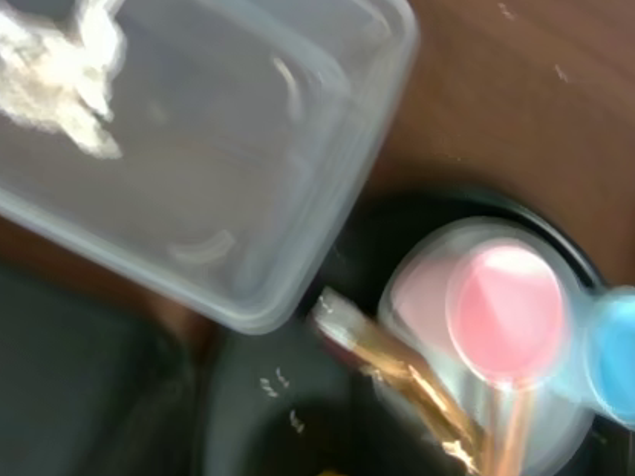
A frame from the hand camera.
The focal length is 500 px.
**Question:** Using the camera on my hand, how far up or down is the black tray at (248, 433) from where I point?
**Answer:** Down by 19.4 cm.

**Question:** Sideways move to line up with the black tray at (248, 433), please.
**Answer:** Left by 1.6 cm.

**Question:** Robot, how far forward along the tool axis is the black tray at (248, 433) from your fingertips?
**Answer:** 15.1 cm.

